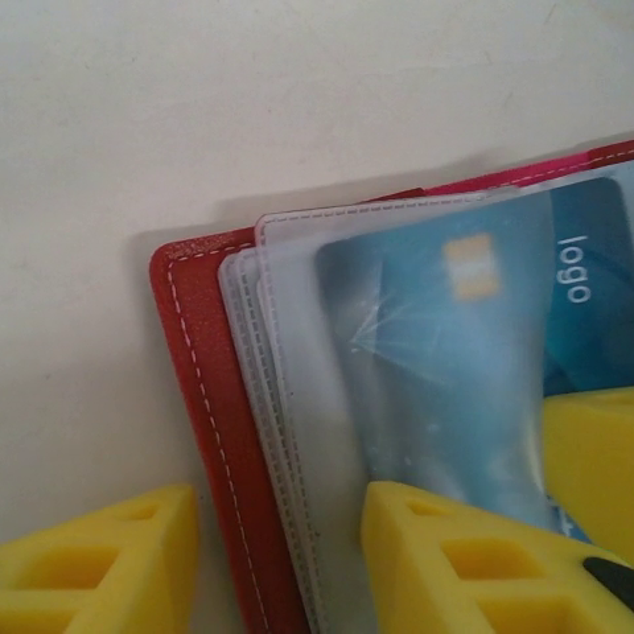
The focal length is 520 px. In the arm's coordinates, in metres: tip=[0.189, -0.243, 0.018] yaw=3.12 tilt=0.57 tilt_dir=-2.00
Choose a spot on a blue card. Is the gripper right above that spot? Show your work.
Blue card: pixel (470, 344)
Going straight down, the gripper lands at: (281, 509)
Error right in the image ≈ 0.035 m
Error up in the image ≈ 0.029 m
Image right, in the arm's axes = (cos(yaw), sin(yaw)) = (cos(3.12), sin(3.12)) = (-1.000, 0.022)
Image up, in the arm's axes = (-sin(yaw), cos(yaw)) = (-0.022, -1.000)
Move = error right × image right + error up × image up = 0.035 × (-1.000, 0.022) + 0.029 × (-0.022, -1.000) = (-0.036, -0.028) m
New position = tip + move = (0.189, -0.243) + (-0.036, -0.028) = (0.153, -0.271) m
Length of the move = √((-0.036)² + (-0.028)²) = 0.046 m
Lined up (within 0.02 m)? 0.046 ≥ 0.02, so no
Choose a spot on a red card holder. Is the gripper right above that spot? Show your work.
Red card holder: pixel (196, 383)
Going straight down, the gripper lands at: (281, 509)
Error right in the image ≈ -0.015 m
Error up in the image ≈ 0.023 m
Image right, in the arm's axes = (cos(yaw), sin(yaw)) = (cos(3.12), sin(3.12)) = (-1.000, 0.022)
Image up, in the arm's axes = (-sin(yaw), cos(yaw)) = (-0.022, -1.000)
Move = error right × image right + error up × image up = -0.015 × (-1.000, 0.022) + 0.023 × (-0.022, -1.000) = (0.014, -0.023) m
New position = tip + move = (0.189, -0.243) + (0.014, -0.023) = (0.203, -0.266) m
Length of the move = √(0.014² + (-0.023)²) = 0.027 m
Lined up (within 0.02 m)? 0.027 ≥ 0.02, so no
